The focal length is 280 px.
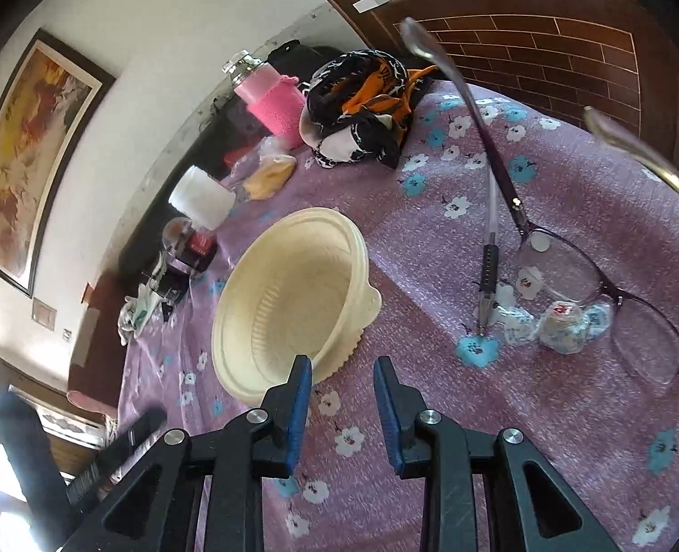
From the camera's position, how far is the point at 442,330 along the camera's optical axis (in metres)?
0.151

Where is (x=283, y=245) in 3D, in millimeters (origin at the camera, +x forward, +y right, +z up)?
(221, -45, 25)

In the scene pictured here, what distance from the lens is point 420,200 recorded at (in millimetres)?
208

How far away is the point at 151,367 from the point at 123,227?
1.602 m

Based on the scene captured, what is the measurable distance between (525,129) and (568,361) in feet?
0.554

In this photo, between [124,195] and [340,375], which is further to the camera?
[124,195]

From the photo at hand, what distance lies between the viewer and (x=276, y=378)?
7.38 inches

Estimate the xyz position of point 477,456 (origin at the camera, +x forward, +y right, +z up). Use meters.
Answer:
(0.060, 0.040, -0.051)

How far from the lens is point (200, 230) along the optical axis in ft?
1.442

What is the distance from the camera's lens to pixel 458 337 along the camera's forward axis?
5.60 inches

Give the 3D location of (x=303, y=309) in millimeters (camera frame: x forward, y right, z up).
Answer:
(218, -28, -26)

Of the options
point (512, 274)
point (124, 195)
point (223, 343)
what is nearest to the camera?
point (512, 274)

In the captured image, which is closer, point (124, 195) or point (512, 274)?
point (512, 274)

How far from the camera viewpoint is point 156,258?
1.439 m

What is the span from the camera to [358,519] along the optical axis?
0.385ft

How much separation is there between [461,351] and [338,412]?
0.285ft

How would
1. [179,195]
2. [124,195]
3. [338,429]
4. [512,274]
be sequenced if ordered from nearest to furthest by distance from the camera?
1. [512,274]
2. [338,429]
3. [179,195]
4. [124,195]

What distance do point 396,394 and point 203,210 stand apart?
0.462 metres

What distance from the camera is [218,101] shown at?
123.6 cm

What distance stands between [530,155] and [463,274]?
0.106m

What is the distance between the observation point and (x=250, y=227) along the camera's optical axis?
372mm

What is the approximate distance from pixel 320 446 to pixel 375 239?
15.9 cm

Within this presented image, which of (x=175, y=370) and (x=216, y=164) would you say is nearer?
(x=175, y=370)
